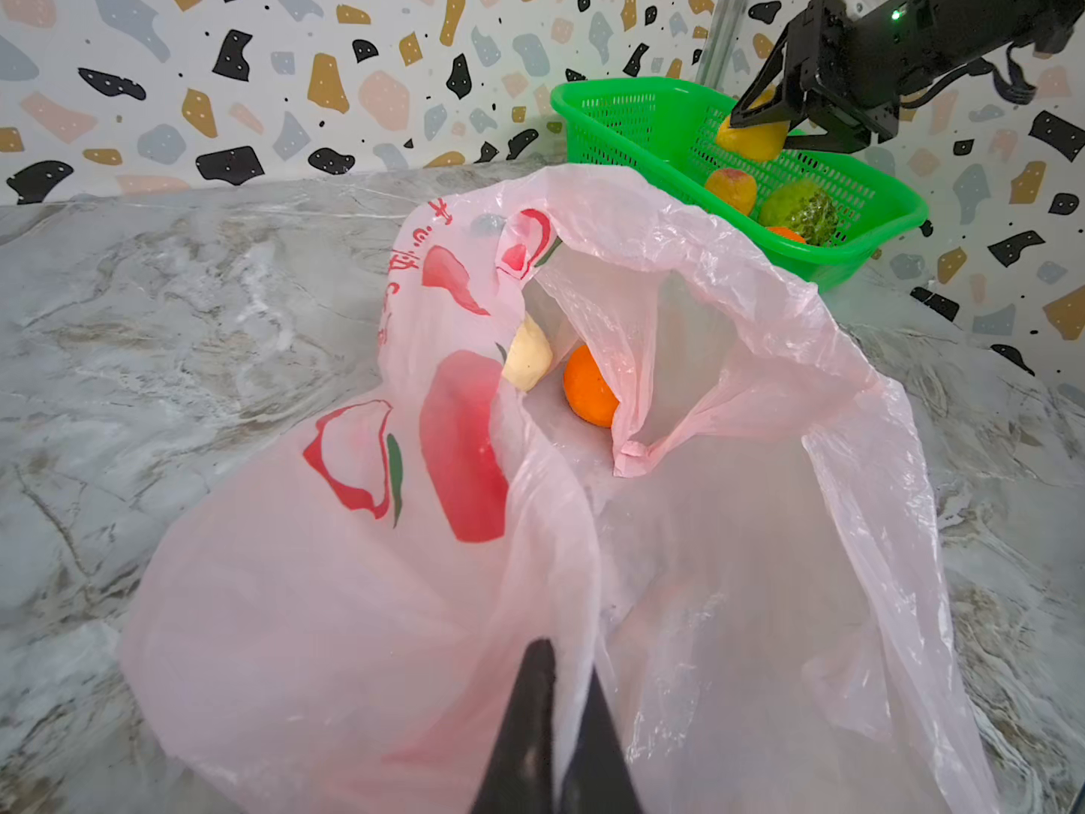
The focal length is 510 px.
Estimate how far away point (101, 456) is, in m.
0.291
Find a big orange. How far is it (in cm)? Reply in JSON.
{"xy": [590, 396], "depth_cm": 34.5}
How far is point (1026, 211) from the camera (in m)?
0.543
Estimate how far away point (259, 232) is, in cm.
46.0
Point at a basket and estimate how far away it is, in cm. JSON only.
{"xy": [645, 124], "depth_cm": 67.7}
